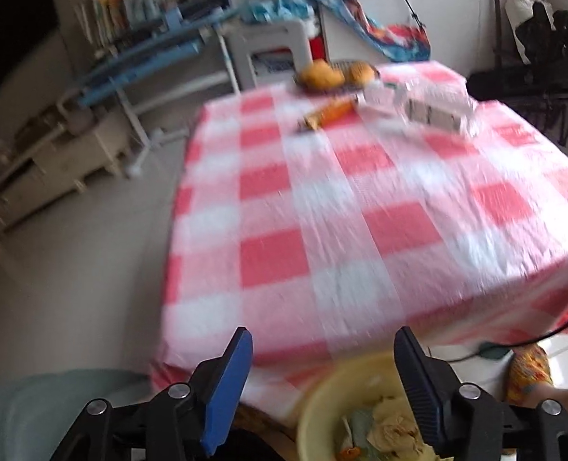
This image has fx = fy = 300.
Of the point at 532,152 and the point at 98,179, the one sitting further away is the point at 98,179.
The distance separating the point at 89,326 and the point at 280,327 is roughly 0.932 m.
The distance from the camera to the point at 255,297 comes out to 0.224 m.
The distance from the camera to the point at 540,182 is 0.234 m.
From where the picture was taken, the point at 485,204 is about 0.234 m away.
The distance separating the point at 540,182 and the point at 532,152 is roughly 0.065 m.
